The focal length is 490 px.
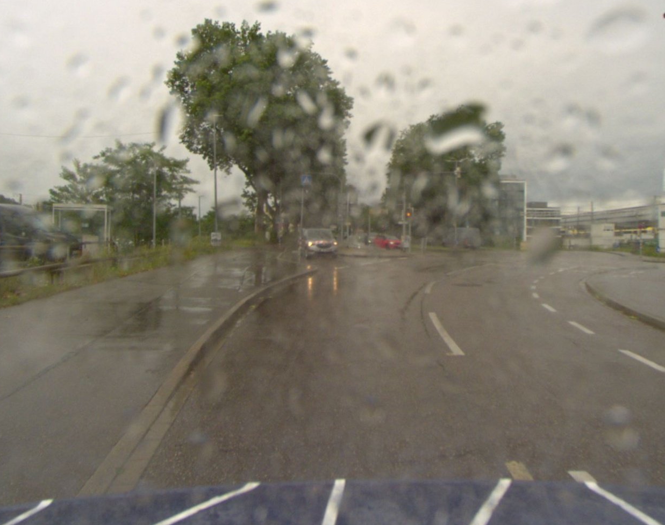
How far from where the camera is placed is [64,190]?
2534cm

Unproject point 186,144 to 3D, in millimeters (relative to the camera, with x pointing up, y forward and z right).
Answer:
(13518, 55345, -16527)

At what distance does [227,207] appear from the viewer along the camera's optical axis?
253 ft

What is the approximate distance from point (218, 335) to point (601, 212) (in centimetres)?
6945

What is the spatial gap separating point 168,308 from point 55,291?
3.03m

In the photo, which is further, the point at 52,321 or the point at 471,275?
the point at 471,275

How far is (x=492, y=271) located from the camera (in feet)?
65.2

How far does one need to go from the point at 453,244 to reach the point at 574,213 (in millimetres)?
20888

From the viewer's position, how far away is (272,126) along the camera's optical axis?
1782 inches

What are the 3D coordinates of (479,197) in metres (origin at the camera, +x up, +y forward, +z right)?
(9.95, 73.40, 22.41)

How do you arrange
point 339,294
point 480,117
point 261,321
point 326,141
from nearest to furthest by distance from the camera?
point 261,321
point 339,294
point 326,141
point 480,117

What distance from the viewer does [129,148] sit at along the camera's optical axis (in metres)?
27.5

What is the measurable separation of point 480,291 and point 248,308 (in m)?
6.44

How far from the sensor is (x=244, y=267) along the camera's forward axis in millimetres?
19407

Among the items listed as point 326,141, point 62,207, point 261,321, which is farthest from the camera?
point 326,141

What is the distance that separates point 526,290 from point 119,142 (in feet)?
75.8

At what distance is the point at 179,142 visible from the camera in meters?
55.0

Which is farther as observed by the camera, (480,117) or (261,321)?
(480,117)

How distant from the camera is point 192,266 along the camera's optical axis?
766 inches

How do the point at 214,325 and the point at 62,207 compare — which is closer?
the point at 214,325

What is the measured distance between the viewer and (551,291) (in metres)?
13.4

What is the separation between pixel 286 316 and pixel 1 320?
471cm

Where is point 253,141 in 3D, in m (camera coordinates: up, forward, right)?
(11.13, 44.51, -7.24)
